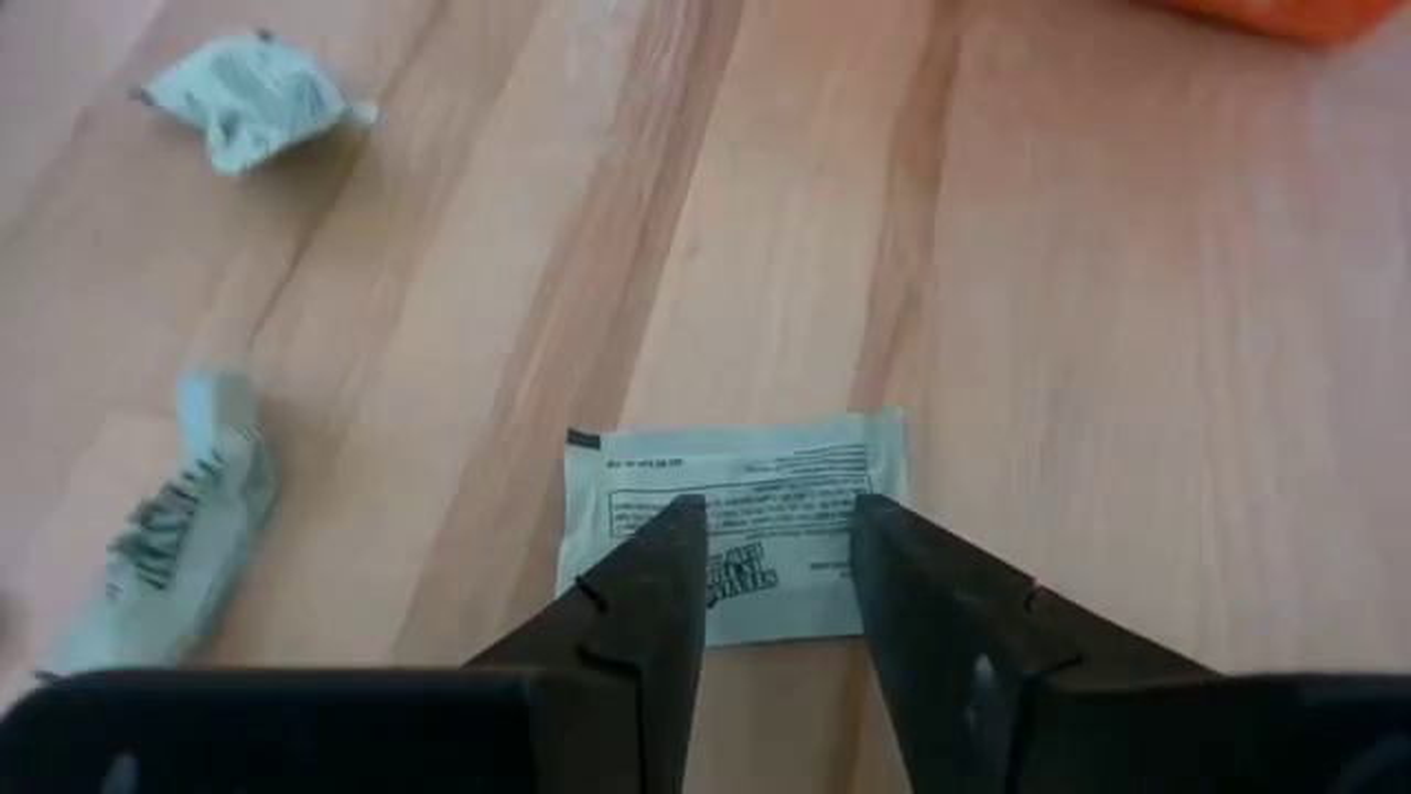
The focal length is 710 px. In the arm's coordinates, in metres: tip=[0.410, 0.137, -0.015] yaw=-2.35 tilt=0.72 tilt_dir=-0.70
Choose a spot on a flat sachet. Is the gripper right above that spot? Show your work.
Flat sachet: pixel (739, 530)
Where the gripper would land: (779, 524)
Error right in the picture ≈ -0.006 m
Error up in the picture ≈ -0.002 m
Picture right, in the arm's axes = (cos(yaw), sin(yaw)) = (cos(-2.35), sin(-2.35)) = (-0.703, -0.711)
Picture up, in the arm's axes = (-sin(yaw), cos(yaw)) = (0.711, -0.703)
Move = error right × picture right + error up × picture up = -0.006 × (-0.703, -0.711) + (-0.002) × (0.711, -0.703) = (0.003, 0.006) m
Goal = tip + move = (0.410, 0.137) + (0.003, 0.006) = (0.413, 0.143) m
Distance to move = √(0.003² + 0.006²) = 0.007 m
Lined up (within 0.02 m)? 0.007 < 0.02, so yes
